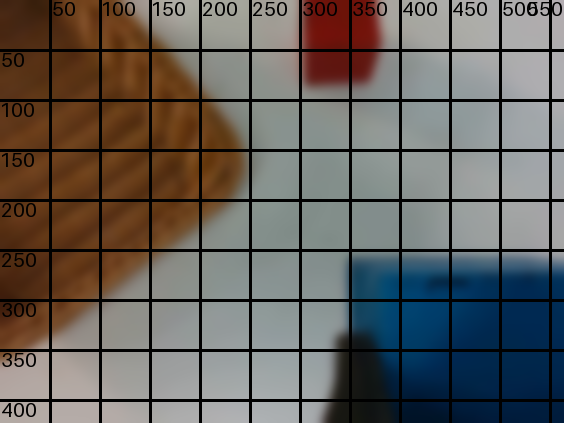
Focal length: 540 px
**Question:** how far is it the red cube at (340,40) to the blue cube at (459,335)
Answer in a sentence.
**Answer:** The Euclidean distance from the red cube at (340,40) to the blue cube at (459,335) measures 28.3 centimeters.

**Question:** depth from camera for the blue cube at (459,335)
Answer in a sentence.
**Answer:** Seen from the camera, the blue cube at (459,335) lies at a depth of 10.3 centimeters.

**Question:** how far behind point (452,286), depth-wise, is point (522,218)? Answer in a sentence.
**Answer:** Seen from the camera, point (522,218) lies further off than point (452,286) by about 25.8 centimeters.

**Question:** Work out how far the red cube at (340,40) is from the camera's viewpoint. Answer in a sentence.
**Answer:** The distance from the camera to the red cube at (340,40) is 34.9 centimeters.

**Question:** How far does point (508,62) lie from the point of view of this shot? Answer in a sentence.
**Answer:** The distance between the lens and point (508,62) is 40.2 centimeters.

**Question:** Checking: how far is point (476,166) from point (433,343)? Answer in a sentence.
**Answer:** Point (476,166) and point (433,343) are 29.7 centimeters apart.

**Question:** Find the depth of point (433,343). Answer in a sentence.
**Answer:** Relative to the camera, point (433,343) sits at a depth of 10.3 centimeters.

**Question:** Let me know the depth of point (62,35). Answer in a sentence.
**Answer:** The camera is separated from point (62,35) by 39.6 centimeters.

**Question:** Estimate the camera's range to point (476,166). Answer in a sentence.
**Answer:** The camera depth at point (476,166) is 37.4 centimeters.

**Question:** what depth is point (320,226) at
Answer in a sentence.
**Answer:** The picture puts point (320,226) at a depth of 35.9 centimeters.

